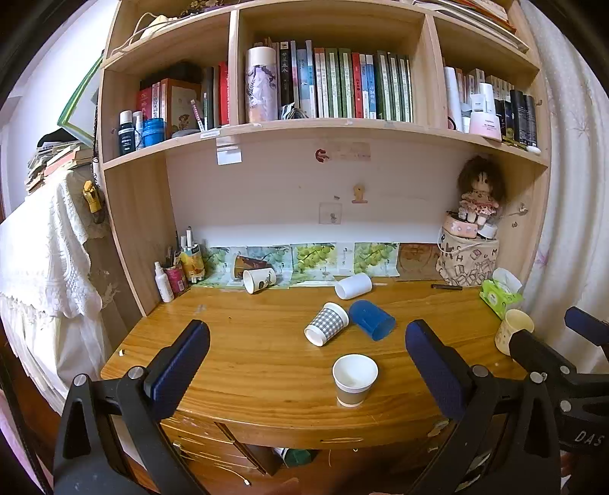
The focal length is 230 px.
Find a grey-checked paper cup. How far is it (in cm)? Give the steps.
Position in the image: (327, 328)
Edge pixels: (309, 341), (342, 308)
Size in pixels = sqrt((342 - 309)**2 + (341 - 308)**2) = 47 px
True size ~ 10.2 cm
Depth = focal length * true size / size in pixels = 230 * 10.2 / 47 = 49.9 cm
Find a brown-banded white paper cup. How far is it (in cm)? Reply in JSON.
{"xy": [354, 384], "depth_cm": 31.9}
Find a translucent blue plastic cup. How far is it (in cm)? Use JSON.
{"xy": [372, 318], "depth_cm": 47.7}
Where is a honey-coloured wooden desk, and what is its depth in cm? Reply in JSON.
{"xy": [243, 354], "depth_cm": 46.2}
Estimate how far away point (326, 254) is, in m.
0.771
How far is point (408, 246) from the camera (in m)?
0.743
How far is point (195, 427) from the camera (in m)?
0.354
